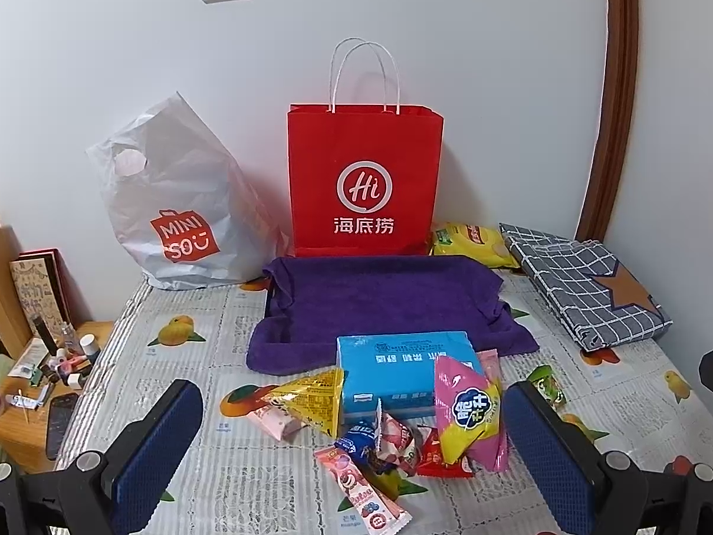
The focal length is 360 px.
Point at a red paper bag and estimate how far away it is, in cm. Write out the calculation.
Position in the image: (360, 164)
Endpoints: (288, 162), (439, 160)
Apparent size = sqrt((439 - 288)**2 + (162 - 160)**2) = 151 px
Actual size ~ 22.7 cm
Distance = focal length * actual size / apparent size = 360 * 22.7 / 151 = 54.1 cm
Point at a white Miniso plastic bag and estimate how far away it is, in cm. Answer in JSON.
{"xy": [183, 209], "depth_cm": 46.8}
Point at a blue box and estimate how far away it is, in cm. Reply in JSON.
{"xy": [390, 366], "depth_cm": 36.8}
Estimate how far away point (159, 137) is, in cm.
38.0
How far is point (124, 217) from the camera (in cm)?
47.2
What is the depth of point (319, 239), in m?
0.59
